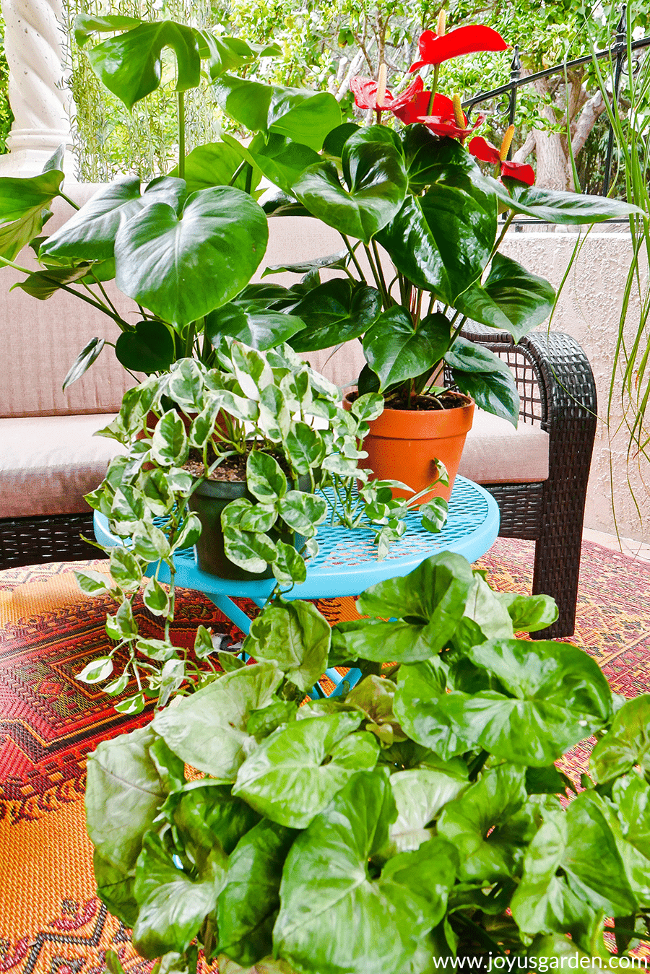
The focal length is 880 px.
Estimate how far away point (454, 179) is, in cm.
113.3
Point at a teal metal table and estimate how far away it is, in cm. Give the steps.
Location: (346, 558)
Edges: (100, 544), (498, 529)
Size in pixels = sqrt((498 - 100)**2 + (544 - 529)**2) = 398 px
True size ~ 54.8 cm
Distance = focal length * true size / size in pixels = 880 * 54.8 / 398 = 121.2 cm
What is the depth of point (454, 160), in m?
1.147
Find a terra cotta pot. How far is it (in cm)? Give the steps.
Location: (418, 445)
Edges: (363, 466), (473, 418)
Size in pixels = sqrt((473 - 363)**2 + (466 - 418)**2) = 120 px
True size ~ 17.1 cm
Distance = focal length * true size / size in pixels = 880 * 17.1 / 120 = 125.4 cm
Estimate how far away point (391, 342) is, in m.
1.161
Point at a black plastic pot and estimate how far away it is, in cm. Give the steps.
Location: (214, 530)
Edges: (209, 480), (250, 580)
Size in pixels = sqrt((250 - 209)**2 + (580 - 480)**2) = 108 px
True size ~ 13.2 cm
Distance = focal length * true size / size in pixels = 880 * 13.2 / 108 = 107.6 cm
